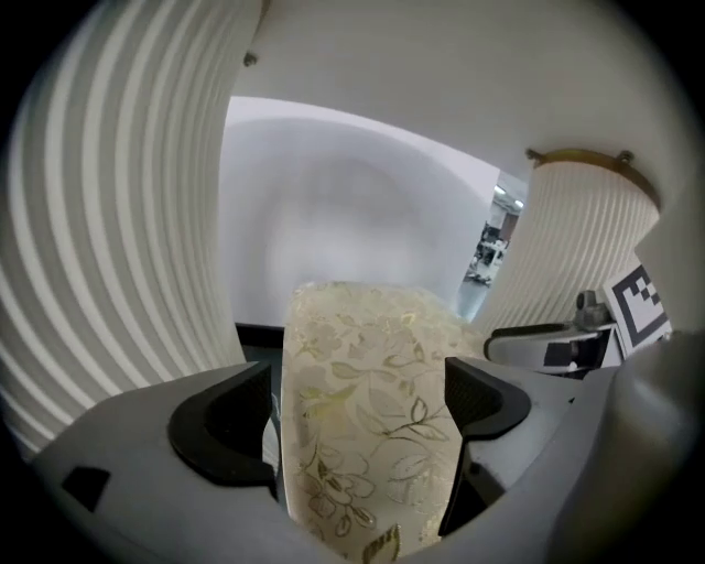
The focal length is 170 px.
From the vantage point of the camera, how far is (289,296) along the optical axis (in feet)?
1.679

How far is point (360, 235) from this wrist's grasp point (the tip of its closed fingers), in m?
0.397

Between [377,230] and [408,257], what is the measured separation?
139 mm

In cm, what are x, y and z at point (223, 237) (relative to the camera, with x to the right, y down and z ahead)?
(-36.1, -11.9, 37.8)

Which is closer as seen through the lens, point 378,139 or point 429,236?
point 378,139

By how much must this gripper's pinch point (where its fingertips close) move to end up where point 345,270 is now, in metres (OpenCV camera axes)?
(-0.038, -0.085, 0.394)

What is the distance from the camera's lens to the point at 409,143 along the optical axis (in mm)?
359

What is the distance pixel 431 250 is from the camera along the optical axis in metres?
0.519

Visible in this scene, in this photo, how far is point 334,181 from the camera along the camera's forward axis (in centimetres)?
37.9

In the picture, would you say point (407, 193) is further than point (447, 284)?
No

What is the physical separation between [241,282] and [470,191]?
0.784 meters

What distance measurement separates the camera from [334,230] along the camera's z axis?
44.2cm

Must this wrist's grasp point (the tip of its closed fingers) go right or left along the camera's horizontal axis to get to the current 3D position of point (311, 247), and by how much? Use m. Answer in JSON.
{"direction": "left", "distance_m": 0.131}

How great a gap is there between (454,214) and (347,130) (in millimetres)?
397

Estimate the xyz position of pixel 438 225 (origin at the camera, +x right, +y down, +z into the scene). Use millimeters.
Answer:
(265, -177, 482)

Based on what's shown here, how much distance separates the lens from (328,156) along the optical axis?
34.6cm

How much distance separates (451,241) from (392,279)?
0.239m

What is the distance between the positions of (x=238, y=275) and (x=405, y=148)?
1.979 feet

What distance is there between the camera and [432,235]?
0.495 meters

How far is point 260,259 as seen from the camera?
0.438 metres

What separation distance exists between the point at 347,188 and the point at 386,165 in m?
0.120

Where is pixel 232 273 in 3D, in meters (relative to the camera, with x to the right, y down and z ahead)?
(-0.373, -0.022, 0.442)

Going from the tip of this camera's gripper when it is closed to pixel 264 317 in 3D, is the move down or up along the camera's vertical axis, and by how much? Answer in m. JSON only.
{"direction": "down", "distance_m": 0.077}

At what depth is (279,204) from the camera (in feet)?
1.242
